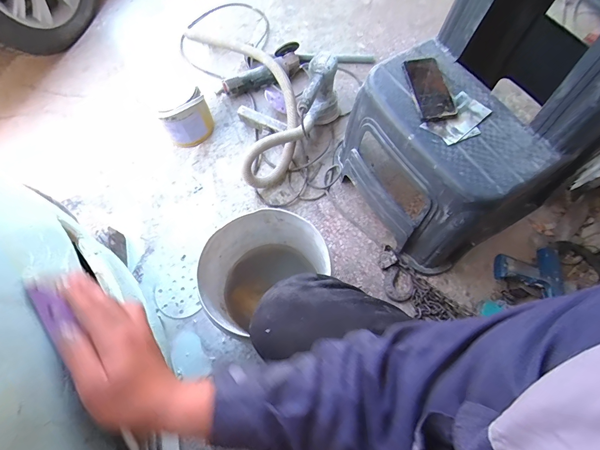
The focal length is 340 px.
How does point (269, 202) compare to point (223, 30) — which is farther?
point (223, 30)

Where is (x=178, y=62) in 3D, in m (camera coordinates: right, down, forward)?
(-0.456, -0.612, 1.282)

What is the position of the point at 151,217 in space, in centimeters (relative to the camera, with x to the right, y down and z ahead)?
(-44.1, -2.4, 101.1)

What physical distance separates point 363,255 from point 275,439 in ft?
2.114

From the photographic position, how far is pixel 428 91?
0.723 metres

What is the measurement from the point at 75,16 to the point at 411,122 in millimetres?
1619

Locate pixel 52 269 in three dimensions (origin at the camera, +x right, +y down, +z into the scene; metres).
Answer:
(-0.293, 0.053, 0.404)

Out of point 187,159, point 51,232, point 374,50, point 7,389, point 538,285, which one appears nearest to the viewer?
point 7,389

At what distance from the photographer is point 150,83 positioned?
1.253 m

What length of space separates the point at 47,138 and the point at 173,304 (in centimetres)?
77.7

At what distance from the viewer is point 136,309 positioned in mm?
419

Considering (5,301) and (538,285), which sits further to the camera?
(538,285)

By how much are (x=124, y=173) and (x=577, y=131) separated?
116.2cm

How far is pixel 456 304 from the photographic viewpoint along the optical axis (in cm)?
84.2

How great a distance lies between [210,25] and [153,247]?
91.3 cm

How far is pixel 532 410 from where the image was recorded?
0.656 feet

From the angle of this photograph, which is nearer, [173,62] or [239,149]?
[239,149]

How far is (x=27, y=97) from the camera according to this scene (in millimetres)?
1408

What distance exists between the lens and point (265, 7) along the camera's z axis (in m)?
1.388

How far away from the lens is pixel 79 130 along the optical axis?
1.177 m

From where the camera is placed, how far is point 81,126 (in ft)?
3.910

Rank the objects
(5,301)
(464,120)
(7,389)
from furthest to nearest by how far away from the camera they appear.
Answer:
(464,120), (5,301), (7,389)

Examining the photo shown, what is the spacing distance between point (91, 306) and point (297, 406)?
0.780 feet
